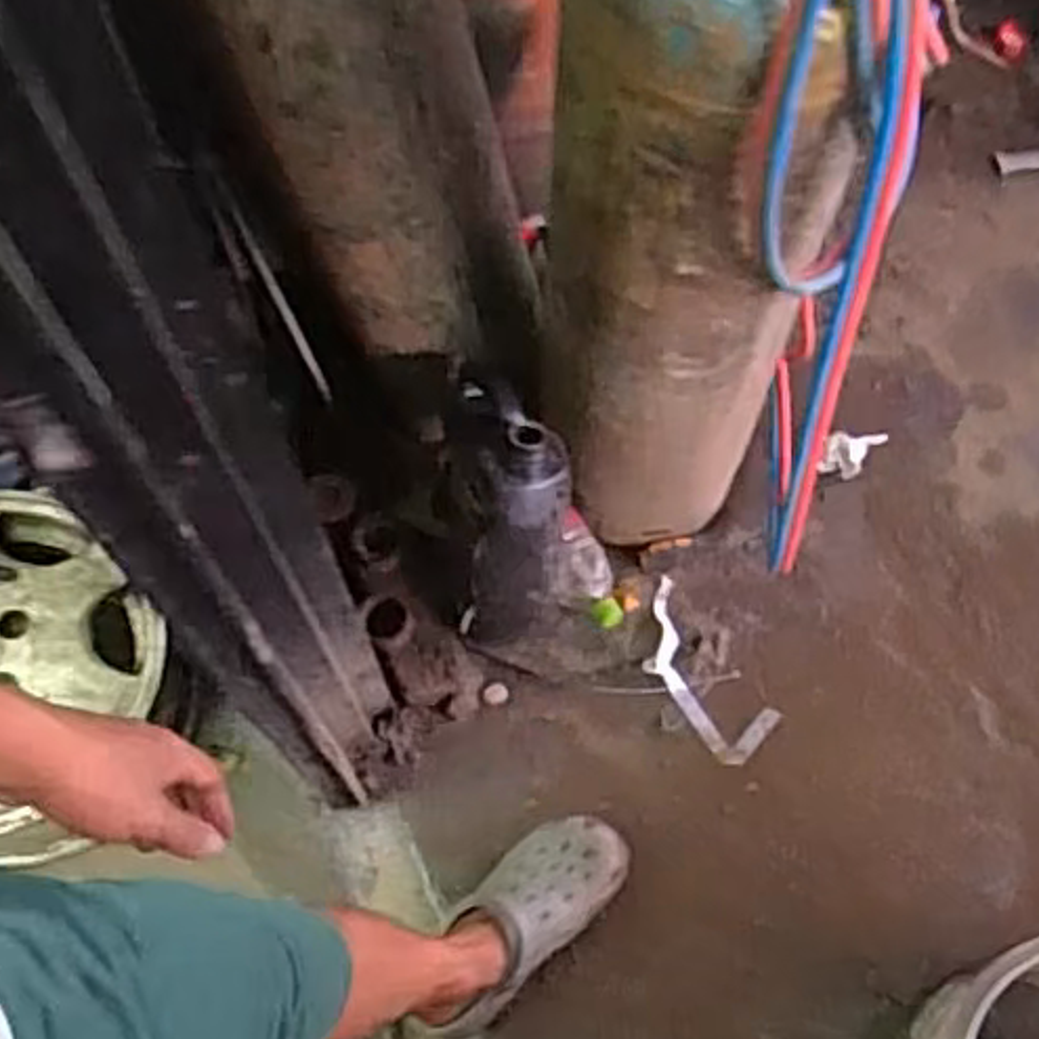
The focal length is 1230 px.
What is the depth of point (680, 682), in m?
1.498
